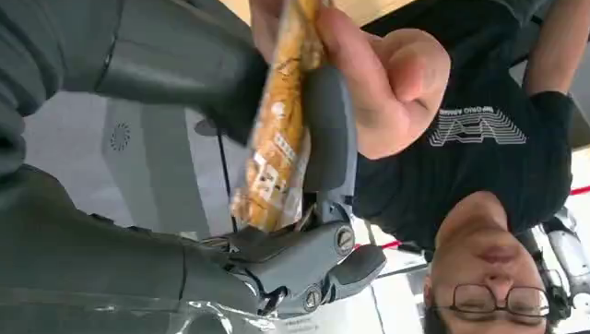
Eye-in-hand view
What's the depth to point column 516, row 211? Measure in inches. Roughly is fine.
It's 29 in away.

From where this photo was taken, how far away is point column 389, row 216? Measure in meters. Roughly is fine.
It's about 0.74 m away.

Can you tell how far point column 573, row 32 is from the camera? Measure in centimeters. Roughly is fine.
About 86 cm.

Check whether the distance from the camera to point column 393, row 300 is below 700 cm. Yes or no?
yes

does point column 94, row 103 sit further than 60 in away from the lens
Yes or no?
yes

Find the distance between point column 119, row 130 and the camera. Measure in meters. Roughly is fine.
Depth: 1.31 m.

